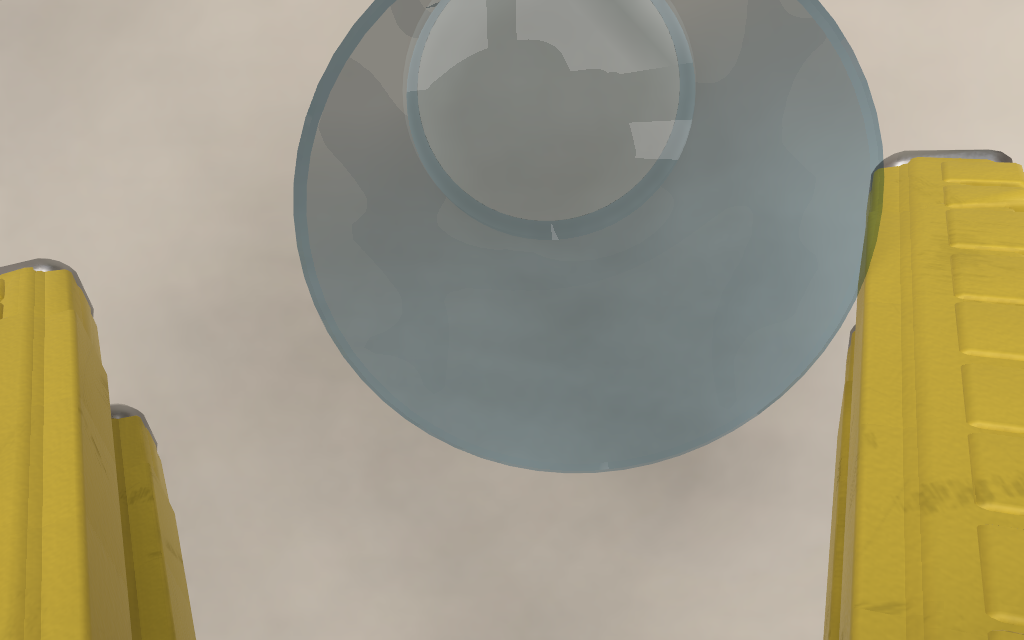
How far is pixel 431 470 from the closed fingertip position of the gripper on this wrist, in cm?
8.9

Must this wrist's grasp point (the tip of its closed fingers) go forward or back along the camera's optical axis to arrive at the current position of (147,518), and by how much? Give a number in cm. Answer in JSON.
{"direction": "back", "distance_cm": 1.8}

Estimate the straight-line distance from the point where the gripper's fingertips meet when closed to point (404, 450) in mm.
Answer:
85

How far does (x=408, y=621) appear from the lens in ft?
0.81

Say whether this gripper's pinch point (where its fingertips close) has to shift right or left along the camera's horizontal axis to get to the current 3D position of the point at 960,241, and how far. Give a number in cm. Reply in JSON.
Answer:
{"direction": "right", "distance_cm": 6.0}

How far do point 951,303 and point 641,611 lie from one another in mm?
170

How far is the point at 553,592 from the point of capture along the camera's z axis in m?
0.24

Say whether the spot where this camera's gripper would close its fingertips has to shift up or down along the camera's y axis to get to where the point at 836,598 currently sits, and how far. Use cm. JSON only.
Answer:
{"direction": "down", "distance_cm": 3.4}

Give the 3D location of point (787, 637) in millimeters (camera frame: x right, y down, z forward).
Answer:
(80, 92, 250)

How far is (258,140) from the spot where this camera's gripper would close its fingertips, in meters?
0.08

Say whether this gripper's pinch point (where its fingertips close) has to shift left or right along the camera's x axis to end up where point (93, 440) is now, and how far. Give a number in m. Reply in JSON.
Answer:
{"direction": "left", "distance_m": 0.046}

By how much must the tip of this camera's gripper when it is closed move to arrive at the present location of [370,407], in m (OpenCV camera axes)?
(-0.031, 0.023, 0.070)

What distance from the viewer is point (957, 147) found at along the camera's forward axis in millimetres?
191

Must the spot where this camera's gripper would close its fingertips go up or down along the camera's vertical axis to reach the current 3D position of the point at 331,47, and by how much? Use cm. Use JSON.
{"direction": "up", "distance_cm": 5.6}

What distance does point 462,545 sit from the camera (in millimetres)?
235

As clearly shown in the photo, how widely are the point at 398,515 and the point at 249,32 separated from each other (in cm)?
12.5

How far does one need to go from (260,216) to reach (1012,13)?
16.7 cm

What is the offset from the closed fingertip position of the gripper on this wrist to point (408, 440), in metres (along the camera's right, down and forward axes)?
(-0.022, 0.031, 0.074)

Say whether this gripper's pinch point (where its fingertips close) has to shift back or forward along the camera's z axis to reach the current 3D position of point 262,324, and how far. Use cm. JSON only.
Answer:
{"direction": "forward", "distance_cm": 6.0}

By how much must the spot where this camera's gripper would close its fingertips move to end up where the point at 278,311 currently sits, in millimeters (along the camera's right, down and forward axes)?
(-51, -1, 59)
